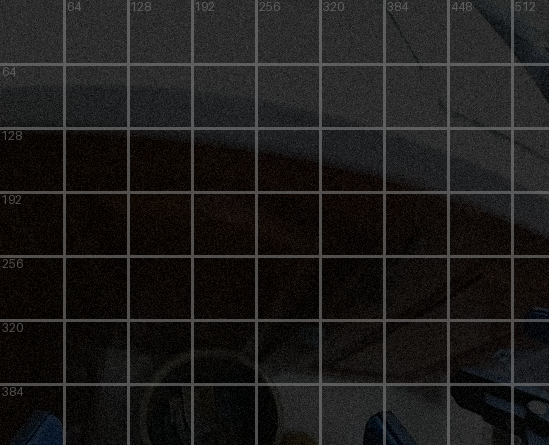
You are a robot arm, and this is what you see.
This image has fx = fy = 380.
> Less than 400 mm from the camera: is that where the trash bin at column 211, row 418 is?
no
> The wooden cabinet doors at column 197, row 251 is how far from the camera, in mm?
Around 342 mm.
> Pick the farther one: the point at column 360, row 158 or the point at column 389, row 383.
The farther one is the point at column 389, row 383.
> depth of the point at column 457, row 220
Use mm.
252 mm.
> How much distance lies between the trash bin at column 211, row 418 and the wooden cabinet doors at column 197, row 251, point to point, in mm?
Best guess: 521 mm.
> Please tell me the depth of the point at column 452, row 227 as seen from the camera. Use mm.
260 mm.
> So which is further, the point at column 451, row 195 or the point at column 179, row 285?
the point at column 179, row 285
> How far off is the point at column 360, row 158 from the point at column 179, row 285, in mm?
Approximately 276 mm.
